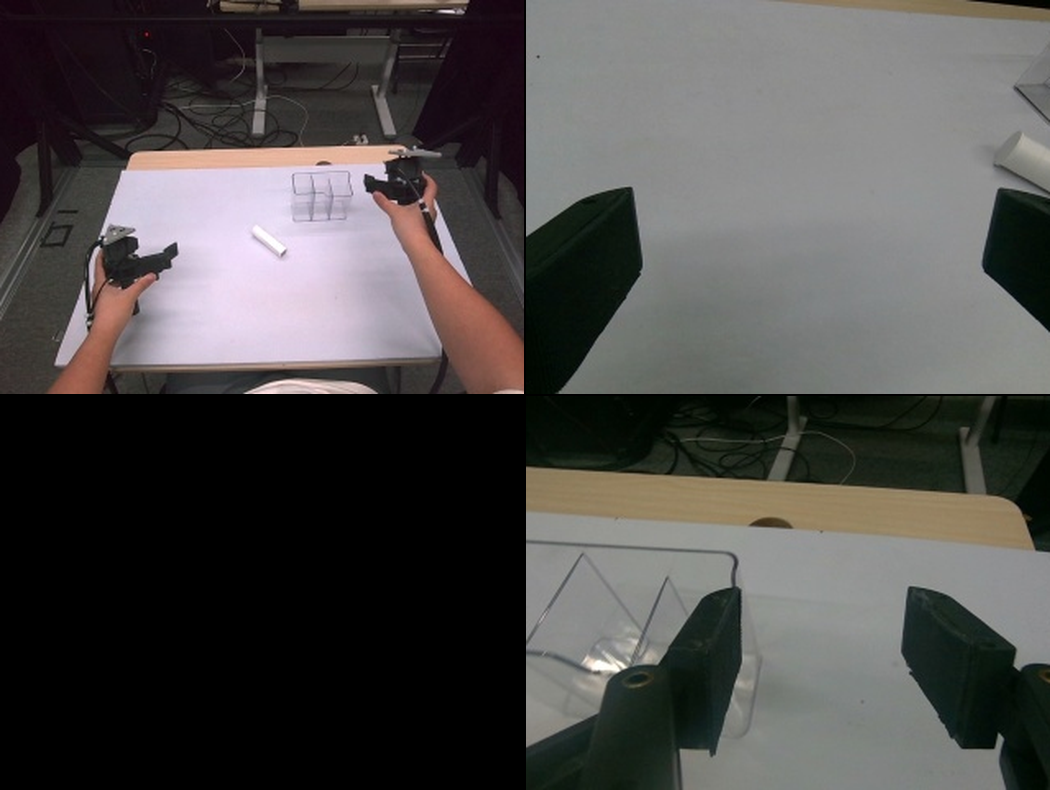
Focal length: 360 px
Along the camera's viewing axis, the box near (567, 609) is 0.181m out.
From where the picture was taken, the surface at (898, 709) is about 0.222m away.
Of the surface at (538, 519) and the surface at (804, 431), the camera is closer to the surface at (538, 519).
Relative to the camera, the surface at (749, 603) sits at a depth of 0.275m.
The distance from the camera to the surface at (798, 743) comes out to 0.213m.
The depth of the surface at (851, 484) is 1.357m.
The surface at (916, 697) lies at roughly 0.225m from the camera.
